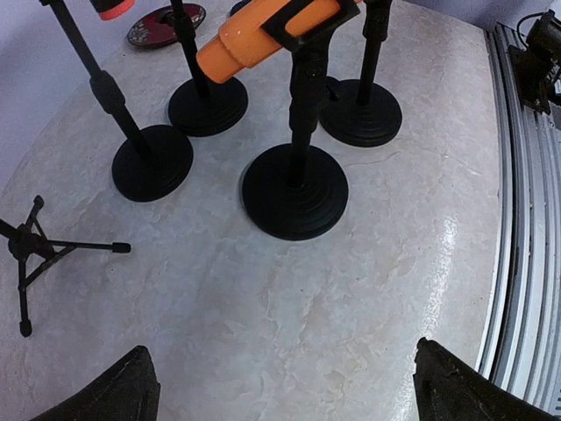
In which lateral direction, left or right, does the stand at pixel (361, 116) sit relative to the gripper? Right, that's it.
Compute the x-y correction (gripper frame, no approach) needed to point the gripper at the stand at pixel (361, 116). It's 10.1 cm right and 3.2 cm up in the gripper's frame.
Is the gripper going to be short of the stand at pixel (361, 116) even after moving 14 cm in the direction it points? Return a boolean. true
